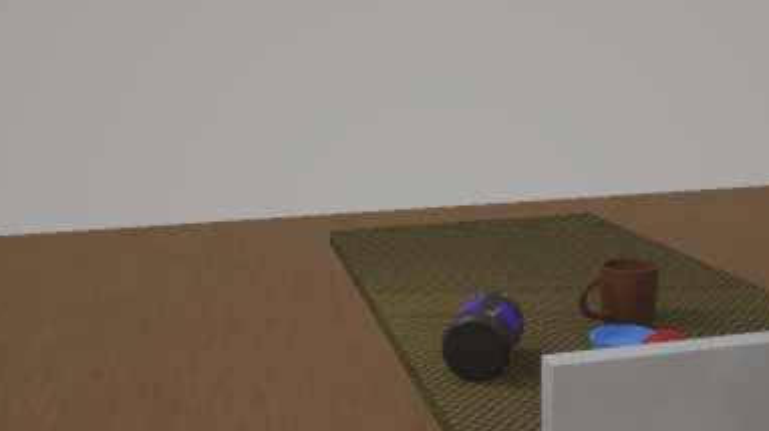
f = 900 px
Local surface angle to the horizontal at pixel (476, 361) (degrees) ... 90
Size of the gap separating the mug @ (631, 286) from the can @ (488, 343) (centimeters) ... 9.6
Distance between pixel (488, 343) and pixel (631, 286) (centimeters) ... 24.6
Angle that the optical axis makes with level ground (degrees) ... 10
